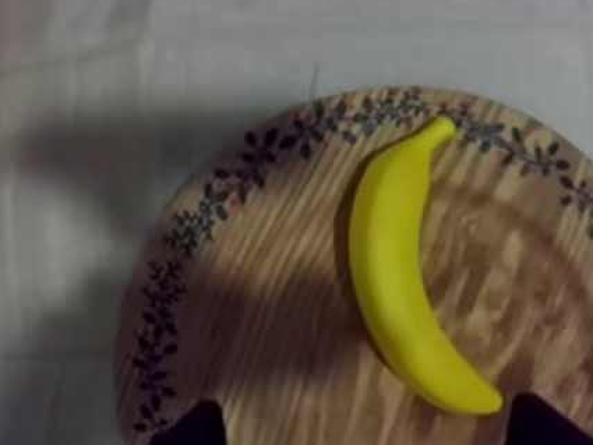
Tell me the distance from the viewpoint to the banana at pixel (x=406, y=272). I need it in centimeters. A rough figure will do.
27 centimeters.
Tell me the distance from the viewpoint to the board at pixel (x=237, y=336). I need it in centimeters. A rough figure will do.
29 centimeters.
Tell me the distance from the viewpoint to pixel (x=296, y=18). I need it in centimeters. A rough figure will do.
31 centimeters.
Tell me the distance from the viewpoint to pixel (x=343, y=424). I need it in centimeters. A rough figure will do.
30 centimeters.
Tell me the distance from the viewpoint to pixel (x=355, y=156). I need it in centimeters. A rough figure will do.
29 centimeters.
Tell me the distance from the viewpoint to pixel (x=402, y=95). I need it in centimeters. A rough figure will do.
29 centimeters.
